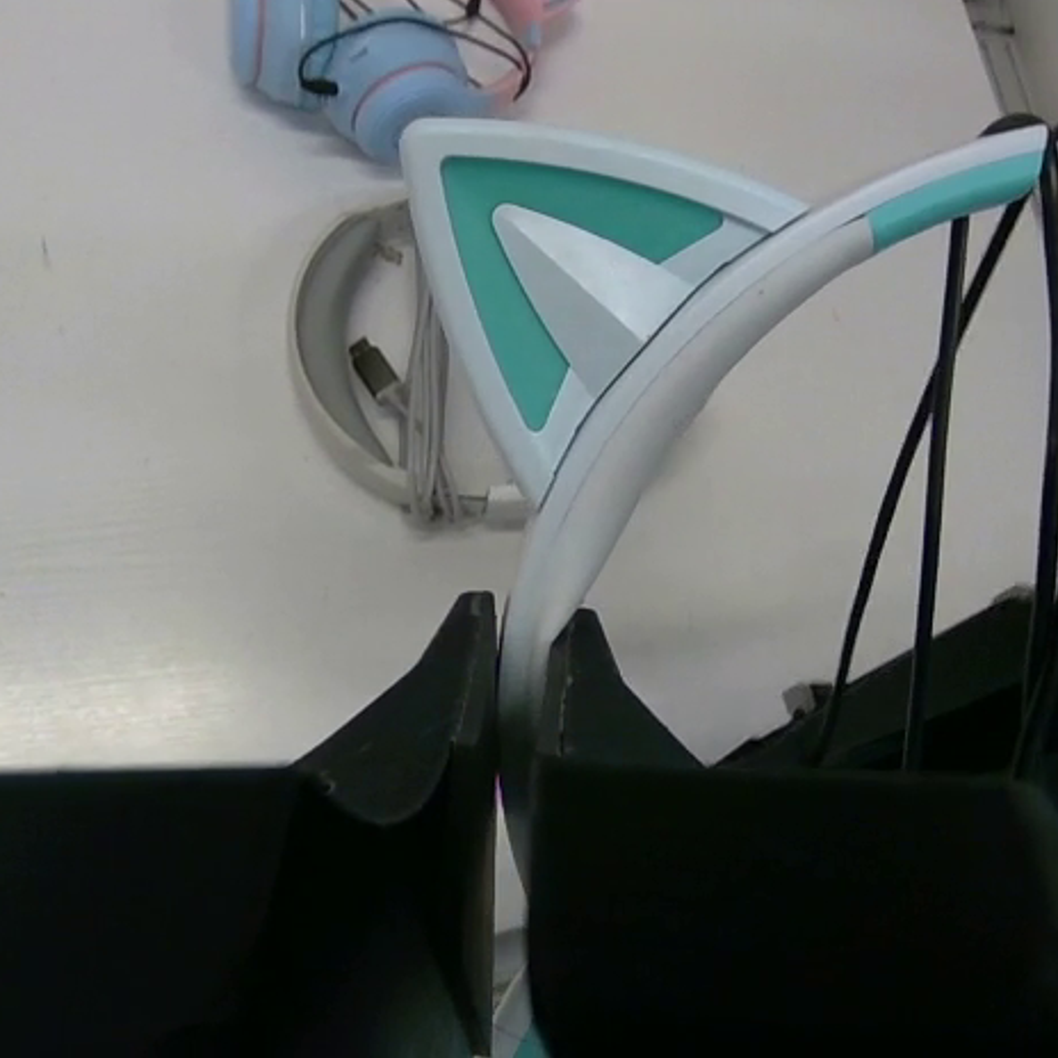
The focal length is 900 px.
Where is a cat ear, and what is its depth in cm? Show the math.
Location: (564, 240)
Edge pixels: (414, 124), (649, 337)
Apparent size = sqrt((649 - 414)^2 + (337 - 124)^2) = 317 px
Real size ≈ 3.9 cm
Distance = focal length * real size / apparent size = 900 * 3.9 / 317 = 11.1 cm
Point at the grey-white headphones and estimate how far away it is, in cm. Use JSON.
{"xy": [413, 479], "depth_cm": 44.5}
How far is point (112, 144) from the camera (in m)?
0.49
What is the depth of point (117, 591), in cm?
43.1
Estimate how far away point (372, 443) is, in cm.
46.0
